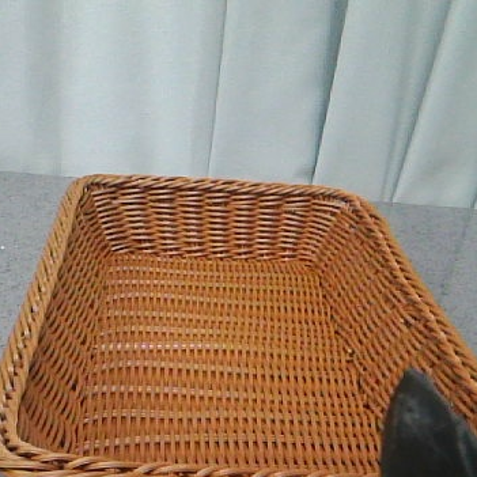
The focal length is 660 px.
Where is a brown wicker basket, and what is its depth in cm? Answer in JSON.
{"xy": [227, 368], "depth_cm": 41.8}
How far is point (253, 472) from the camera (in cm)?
26.5
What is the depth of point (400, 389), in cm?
10.4
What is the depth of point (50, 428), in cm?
32.5
